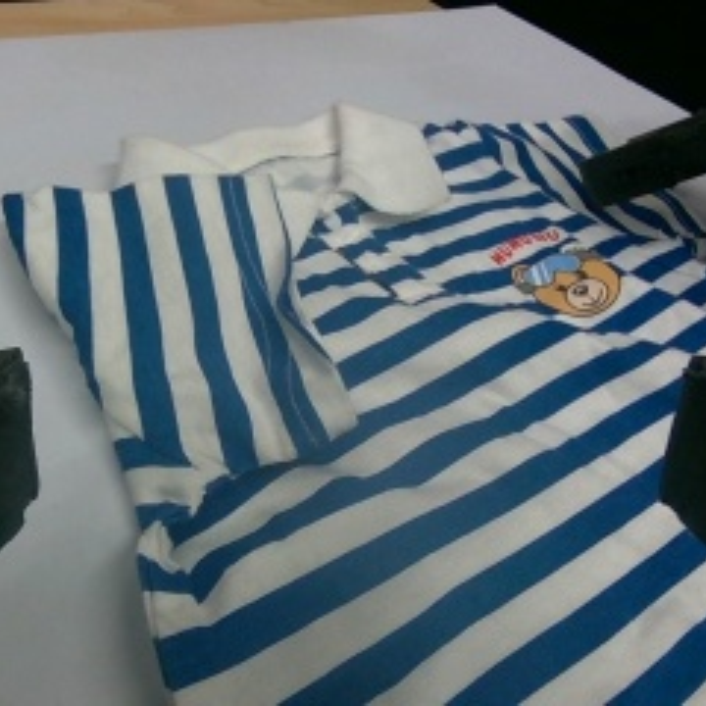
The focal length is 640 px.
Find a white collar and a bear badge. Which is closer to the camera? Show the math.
White collar: pixel (372, 145), depth ≈ 27.5 cm
Bear badge: pixel (566, 277), depth ≈ 24.5 cm
Compare the depths: 24.5 < 27.5
Closer to the camera: bear badge
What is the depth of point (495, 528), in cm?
15.8
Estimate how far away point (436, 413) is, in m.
0.186
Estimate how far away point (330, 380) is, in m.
0.167
